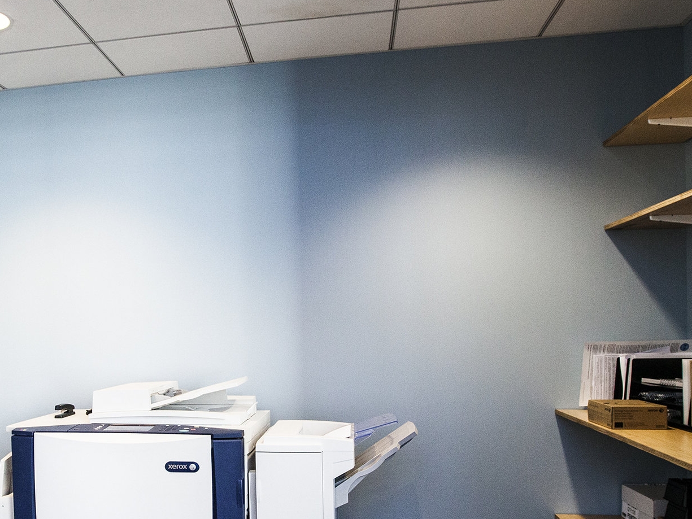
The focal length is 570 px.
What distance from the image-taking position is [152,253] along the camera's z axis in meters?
2.53

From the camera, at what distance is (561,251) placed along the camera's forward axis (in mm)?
2537

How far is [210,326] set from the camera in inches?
98.0

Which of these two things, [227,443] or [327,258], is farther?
[327,258]

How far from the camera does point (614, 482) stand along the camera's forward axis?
8.00 feet

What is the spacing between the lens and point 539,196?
101 inches

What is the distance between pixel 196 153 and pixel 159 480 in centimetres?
146

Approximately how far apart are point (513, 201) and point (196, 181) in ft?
4.52

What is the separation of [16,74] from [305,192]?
4.67 ft

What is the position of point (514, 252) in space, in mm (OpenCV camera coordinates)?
(684, -16, 2534)

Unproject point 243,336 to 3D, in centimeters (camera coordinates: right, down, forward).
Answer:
(-47, 35, 249)

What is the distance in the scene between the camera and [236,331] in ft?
8.17

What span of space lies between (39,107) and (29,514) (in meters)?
1.85

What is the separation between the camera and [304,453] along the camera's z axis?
186 cm

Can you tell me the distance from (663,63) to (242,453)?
7.52ft

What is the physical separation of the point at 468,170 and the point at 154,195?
1392 mm

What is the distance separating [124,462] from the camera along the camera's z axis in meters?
1.80

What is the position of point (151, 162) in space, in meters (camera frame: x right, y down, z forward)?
(-0.91, -0.44, 2.57)

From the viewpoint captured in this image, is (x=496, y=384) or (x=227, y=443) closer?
(x=227, y=443)

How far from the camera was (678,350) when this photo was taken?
7.74 ft

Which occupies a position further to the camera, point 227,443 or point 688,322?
point 688,322
